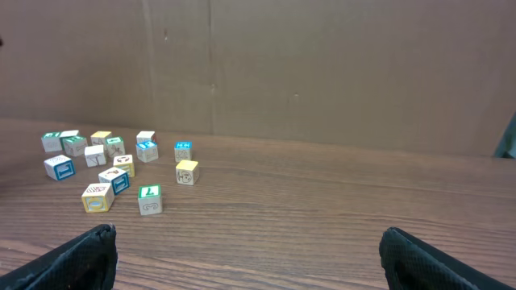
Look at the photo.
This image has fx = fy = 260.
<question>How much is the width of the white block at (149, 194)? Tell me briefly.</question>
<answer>It measures about 31 mm.</answer>
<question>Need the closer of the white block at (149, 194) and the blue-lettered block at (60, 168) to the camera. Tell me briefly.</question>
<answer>The white block is closer to the camera.</answer>
